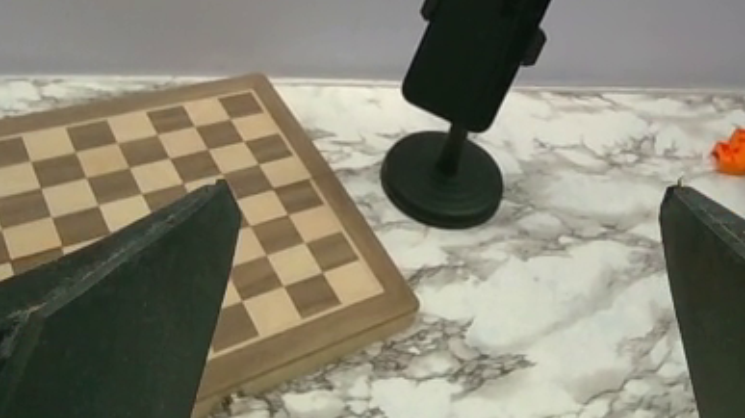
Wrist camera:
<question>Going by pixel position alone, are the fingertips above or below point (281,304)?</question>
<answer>above</answer>
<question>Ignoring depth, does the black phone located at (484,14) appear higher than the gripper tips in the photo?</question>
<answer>yes</answer>
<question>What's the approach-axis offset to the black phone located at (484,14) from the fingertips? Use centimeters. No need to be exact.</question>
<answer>30 centimeters</answer>
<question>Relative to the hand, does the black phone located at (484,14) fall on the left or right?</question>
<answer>right</answer>
